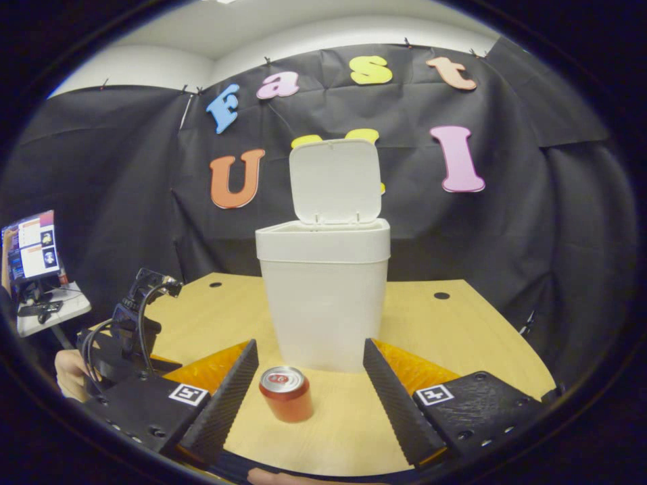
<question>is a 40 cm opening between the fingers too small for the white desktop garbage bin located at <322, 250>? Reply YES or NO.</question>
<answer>NO</answer>
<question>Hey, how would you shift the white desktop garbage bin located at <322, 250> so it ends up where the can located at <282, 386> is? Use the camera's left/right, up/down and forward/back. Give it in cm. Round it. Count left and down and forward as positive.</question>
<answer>(5, 18, -7)</answer>
